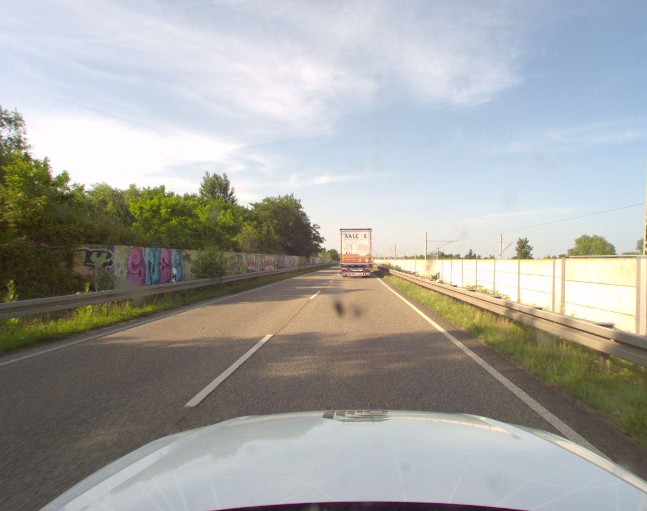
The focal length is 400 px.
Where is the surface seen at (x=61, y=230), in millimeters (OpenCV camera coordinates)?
(-8375, -796, 13485)

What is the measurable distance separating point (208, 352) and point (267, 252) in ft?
115

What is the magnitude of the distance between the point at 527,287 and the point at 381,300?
16.3m

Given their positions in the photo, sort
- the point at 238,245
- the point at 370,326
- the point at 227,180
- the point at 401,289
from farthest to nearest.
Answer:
1. the point at 227,180
2. the point at 238,245
3. the point at 401,289
4. the point at 370,326

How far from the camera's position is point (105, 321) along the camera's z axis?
32.6 feet

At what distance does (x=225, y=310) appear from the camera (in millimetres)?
12474

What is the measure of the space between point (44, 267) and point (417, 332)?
1207 cm

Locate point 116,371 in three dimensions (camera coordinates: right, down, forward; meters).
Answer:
(-2.87, 1.61, 5.80)

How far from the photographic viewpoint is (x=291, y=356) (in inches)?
250

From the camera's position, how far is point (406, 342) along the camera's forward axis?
7.30 meters

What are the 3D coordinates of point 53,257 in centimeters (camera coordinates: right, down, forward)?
(-865, 6, 1354)

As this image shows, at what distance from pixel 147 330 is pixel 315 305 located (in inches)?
226

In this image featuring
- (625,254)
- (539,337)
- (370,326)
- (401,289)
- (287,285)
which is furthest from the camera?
(287,285)

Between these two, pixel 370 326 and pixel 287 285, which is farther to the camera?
pixel 287 285

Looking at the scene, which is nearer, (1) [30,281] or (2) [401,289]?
(1) [30,281]

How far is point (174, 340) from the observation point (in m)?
7.99

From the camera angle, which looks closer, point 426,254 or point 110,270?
point 110,270

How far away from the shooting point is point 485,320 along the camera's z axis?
902 cm

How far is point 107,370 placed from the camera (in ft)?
19.0

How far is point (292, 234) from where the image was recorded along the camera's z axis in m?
60.3

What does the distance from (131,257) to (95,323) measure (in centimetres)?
721

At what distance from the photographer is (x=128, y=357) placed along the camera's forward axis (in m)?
6.68

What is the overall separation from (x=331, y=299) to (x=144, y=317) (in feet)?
21.8
